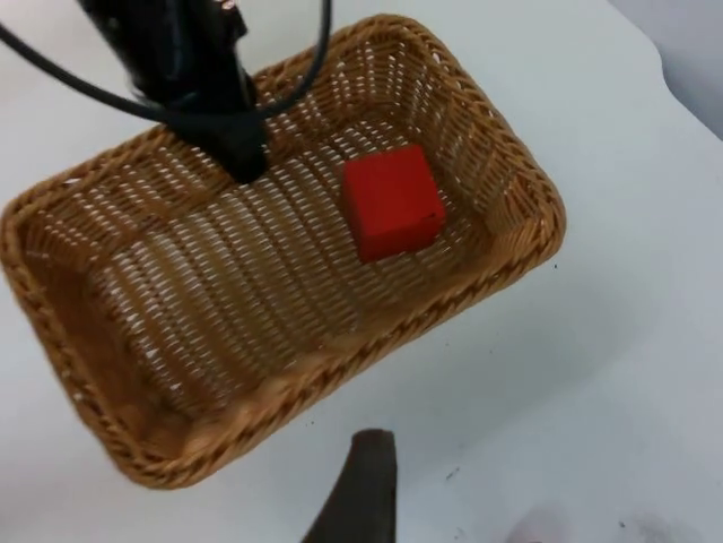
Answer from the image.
distance from camera to the surface at x=621, y=509: 462 mm.
the surface at x=686, y=82 compared to the red cube at x=392, y=203, nearer: The red cube at x=392, y=203.
range to the whole basket at x=475, y=284: 403 mm.
